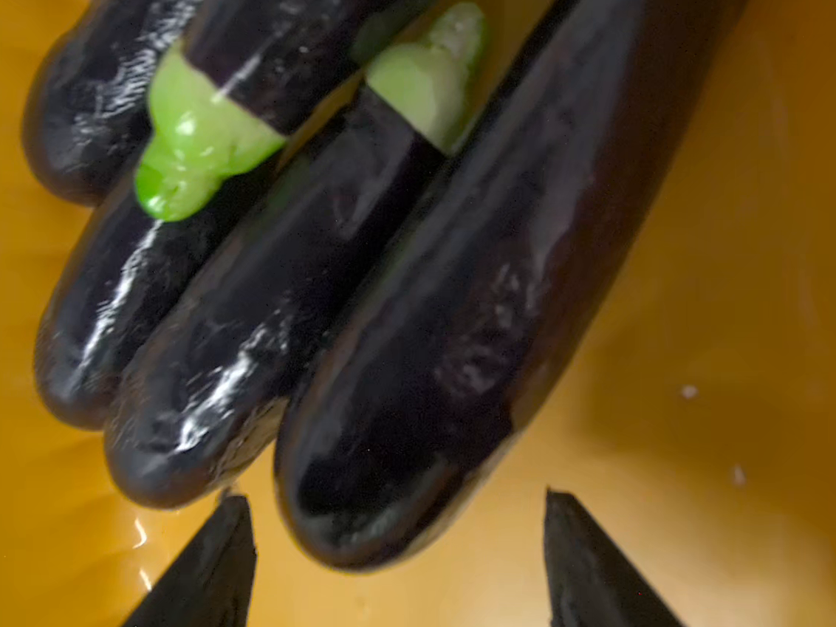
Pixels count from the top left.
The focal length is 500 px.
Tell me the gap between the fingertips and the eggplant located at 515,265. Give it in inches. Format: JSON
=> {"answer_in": 2.2}
